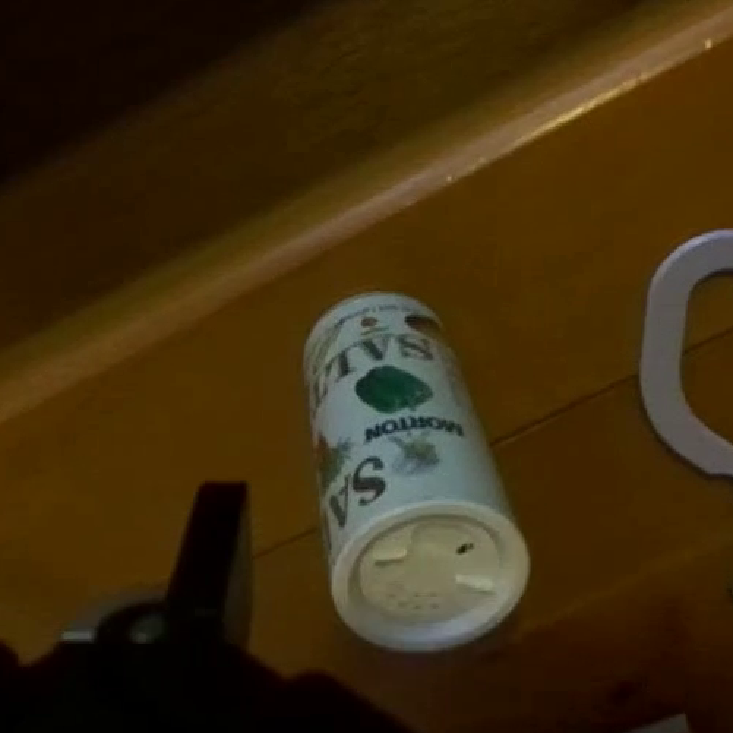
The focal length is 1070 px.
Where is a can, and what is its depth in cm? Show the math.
Location: (427, 552)
Edge pixels: (317, 484), (492, 457)
Size in pixels = sqrt((492 - 317)^2 + (484 - 457)^2) = 177 px
True size ≈ 3.7 cm
Distance = focal length * true size / size in pixels = 1070 * 3.7 / 177 = 22.4 cm
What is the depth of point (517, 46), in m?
0.506
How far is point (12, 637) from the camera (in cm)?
33.6
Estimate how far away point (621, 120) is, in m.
0.266
